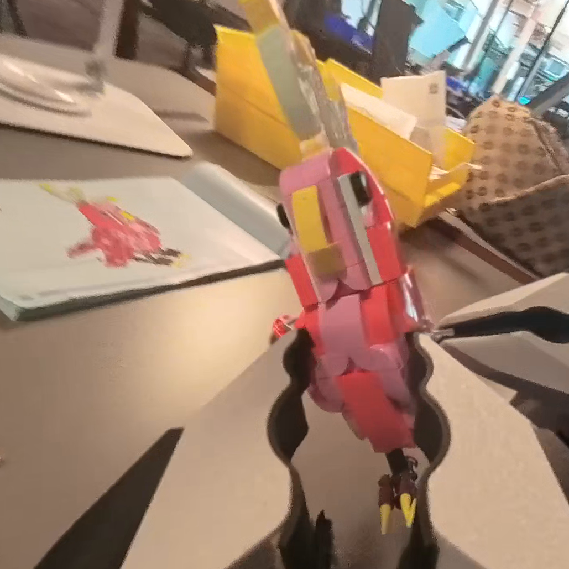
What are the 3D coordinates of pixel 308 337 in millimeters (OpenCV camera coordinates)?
(8, 17, 134)

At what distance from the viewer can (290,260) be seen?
0.472ft

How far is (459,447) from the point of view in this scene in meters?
0.08

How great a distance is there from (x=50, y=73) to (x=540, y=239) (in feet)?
2.00

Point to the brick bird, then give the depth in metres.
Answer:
[349,311], 0.132 metres

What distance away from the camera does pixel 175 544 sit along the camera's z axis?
0.218 ft

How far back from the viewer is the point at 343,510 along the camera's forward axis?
0.607 feet

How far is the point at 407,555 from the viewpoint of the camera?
0.564 feet

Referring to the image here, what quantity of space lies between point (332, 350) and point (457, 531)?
0.249 ft

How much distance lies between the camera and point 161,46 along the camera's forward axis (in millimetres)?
3931

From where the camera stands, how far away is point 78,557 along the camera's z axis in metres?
0.07

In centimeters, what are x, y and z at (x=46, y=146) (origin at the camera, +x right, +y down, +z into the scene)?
(-17.4, -9.4, 41.0)

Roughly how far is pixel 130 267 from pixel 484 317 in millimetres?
220

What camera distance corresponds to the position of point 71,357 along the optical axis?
0.728 ft
